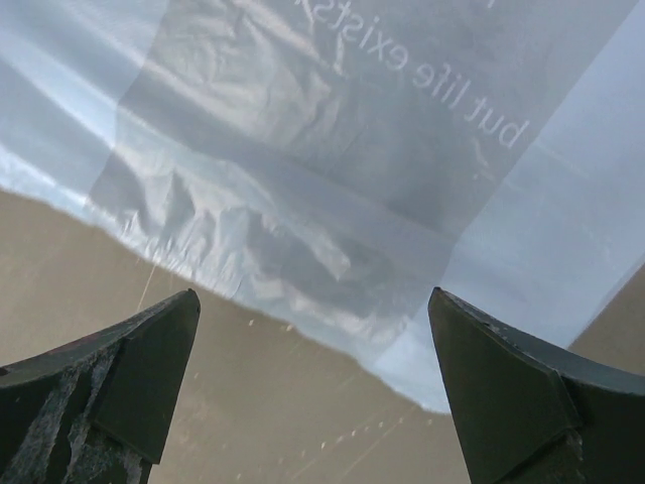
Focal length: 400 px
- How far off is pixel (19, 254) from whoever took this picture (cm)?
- 19cm
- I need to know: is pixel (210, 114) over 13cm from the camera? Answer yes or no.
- yes
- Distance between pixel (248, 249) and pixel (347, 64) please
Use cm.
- 9cm
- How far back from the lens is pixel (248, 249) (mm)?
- 188mm
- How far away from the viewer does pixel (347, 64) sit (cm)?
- 16cm
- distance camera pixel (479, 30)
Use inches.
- 6in
